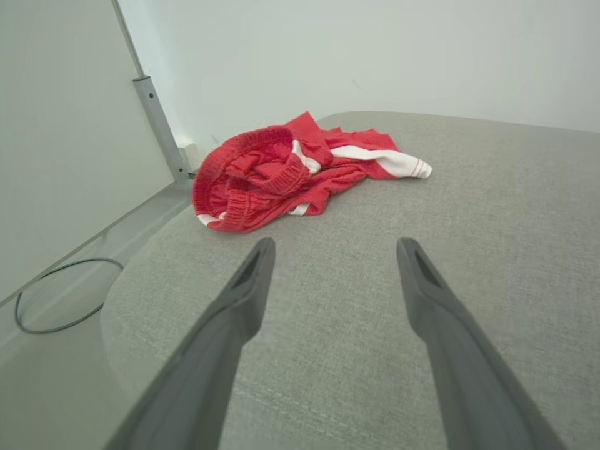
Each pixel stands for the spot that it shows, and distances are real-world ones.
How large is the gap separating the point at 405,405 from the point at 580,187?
255mm

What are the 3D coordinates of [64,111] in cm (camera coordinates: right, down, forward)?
(-48.9, -23.6, 67.6)

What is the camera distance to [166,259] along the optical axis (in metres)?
0.288

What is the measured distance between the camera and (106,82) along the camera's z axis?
0.735 meters

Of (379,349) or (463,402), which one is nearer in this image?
(463,402)

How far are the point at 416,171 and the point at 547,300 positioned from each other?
0.503 ft

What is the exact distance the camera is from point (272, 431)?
0.594ft

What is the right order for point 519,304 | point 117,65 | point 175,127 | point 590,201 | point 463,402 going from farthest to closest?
point 175,127, point 117,65, point 590,201, point 519,304, point 463,402

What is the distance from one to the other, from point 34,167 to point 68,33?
0.280 metres

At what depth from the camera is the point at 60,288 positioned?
0.774m

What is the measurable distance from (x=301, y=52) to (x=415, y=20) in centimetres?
24.3

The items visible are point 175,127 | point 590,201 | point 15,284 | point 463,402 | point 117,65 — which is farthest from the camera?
point 175,127

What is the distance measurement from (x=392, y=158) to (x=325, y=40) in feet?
1.537

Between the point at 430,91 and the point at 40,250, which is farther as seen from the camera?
the point at 40,250

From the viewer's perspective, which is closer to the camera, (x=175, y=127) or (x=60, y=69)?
(x=60, y=69)

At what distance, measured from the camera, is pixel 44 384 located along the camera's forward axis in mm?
557

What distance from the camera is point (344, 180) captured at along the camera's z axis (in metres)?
0.291

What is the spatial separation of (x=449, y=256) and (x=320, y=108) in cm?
58.5

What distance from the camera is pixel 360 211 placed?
273mm

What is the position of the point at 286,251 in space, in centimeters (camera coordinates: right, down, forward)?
(-1.0, 2.3, 25.6)

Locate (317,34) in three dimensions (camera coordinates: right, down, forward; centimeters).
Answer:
(3.7, -39.4, 63.3)

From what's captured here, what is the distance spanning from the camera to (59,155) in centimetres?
68.5

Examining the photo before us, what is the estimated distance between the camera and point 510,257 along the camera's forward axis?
0.204 meters
